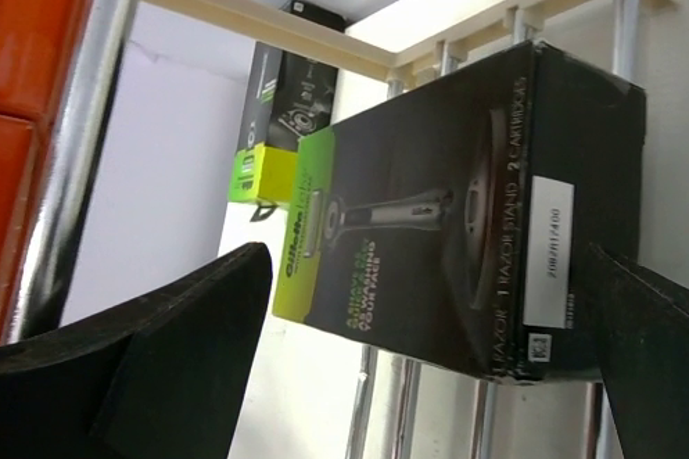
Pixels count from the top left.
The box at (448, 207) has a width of 9.6 cm.
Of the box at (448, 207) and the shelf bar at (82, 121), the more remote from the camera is the box.
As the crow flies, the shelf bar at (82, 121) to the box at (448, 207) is 10.3 cm.
